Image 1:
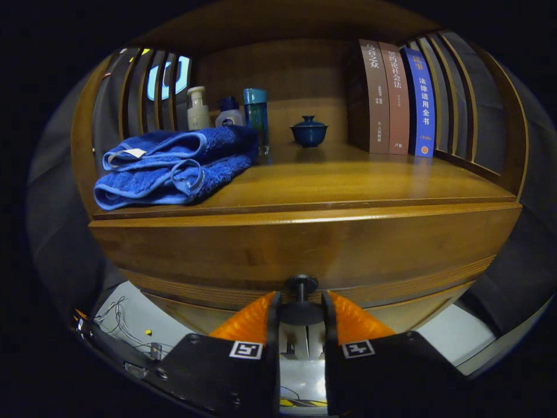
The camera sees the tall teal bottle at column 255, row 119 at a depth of 0.290 meters.
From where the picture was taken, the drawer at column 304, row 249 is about 0.119 meters away.
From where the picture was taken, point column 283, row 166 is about 0.219 meters away.
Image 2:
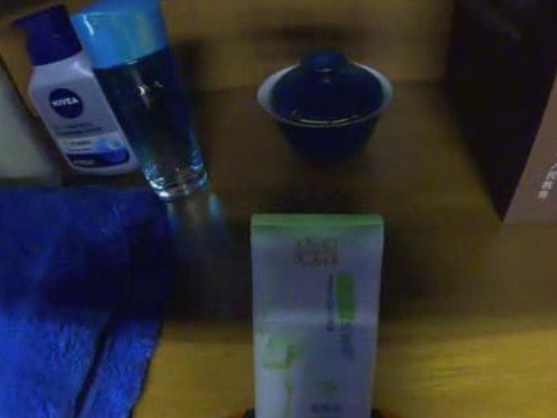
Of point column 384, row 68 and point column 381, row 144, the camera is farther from point column 384, row 68.
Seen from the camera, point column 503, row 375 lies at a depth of 0.156 meters.
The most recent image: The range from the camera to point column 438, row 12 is 0.276 meters.
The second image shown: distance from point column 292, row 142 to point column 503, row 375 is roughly 0.181 meters
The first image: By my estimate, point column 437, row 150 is 0.240 meters from the camera.
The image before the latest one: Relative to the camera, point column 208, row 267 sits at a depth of 0.137 meters.
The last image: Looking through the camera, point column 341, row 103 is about 0.223 meters away.
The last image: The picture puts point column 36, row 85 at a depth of 0.223 meters.
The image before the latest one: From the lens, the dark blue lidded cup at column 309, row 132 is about 0.307 meters away.
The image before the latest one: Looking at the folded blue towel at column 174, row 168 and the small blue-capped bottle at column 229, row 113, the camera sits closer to the folded blue towel.
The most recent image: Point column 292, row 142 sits 0.252 meters from the camera.
